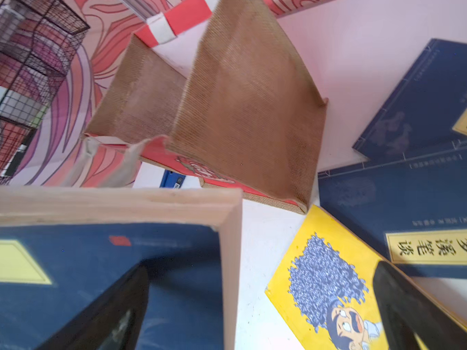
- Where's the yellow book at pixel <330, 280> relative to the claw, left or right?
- Right.
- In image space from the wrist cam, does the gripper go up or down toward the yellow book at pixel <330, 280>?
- Down.
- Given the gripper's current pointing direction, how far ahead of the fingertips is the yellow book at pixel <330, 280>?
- 12 cm.
